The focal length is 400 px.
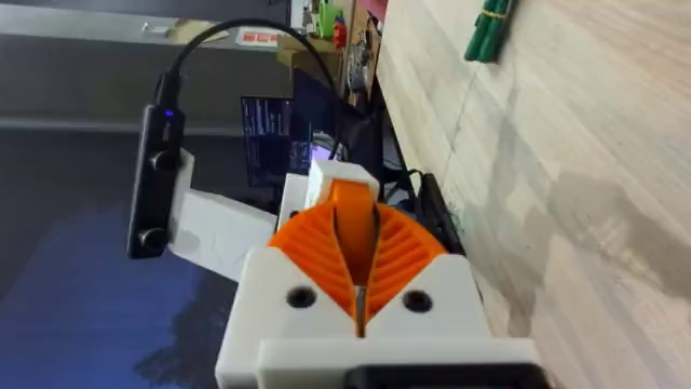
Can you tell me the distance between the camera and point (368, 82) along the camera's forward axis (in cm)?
135.0

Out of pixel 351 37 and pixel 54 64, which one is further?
pixel 54 64

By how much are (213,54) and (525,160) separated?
2585 mm

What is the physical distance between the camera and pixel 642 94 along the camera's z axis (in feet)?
0.71

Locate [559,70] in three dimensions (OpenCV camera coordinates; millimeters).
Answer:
(150, -85, 282)

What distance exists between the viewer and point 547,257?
291 mm

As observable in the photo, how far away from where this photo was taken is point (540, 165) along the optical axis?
0.988 feet

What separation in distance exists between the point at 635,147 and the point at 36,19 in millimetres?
2925

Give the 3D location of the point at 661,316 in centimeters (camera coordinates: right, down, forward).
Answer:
(16.1, 6.6, 20.3)

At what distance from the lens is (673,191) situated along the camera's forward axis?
0.650ft

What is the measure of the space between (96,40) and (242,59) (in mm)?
819

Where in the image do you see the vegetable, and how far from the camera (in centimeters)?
[488,26], 35.4 centimeters

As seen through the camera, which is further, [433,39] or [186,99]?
[186,99]

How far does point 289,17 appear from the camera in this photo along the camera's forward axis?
12.200ft

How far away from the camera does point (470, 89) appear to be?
420mm

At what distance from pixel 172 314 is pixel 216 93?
1.49 metres

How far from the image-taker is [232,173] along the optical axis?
2.73 metres

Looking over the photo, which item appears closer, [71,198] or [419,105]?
[419,105]
